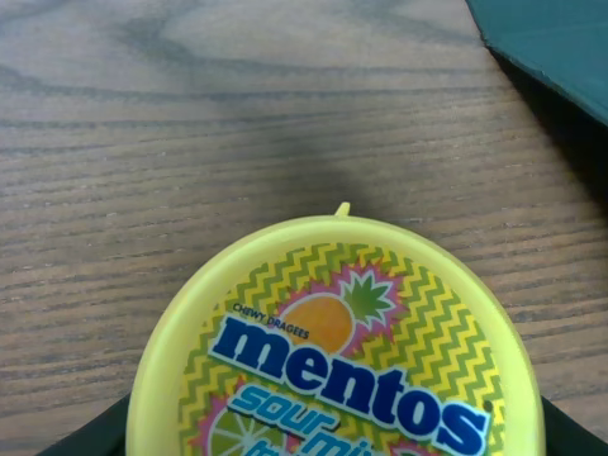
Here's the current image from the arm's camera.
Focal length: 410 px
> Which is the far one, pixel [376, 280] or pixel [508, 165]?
Pixel [508, 165].
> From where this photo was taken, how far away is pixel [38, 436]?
Around 0.133 m.
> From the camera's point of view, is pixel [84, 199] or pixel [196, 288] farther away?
Pixel [84, 199].
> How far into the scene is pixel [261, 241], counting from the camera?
Around 0.067 m.
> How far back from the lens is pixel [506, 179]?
Around 0.165 m.
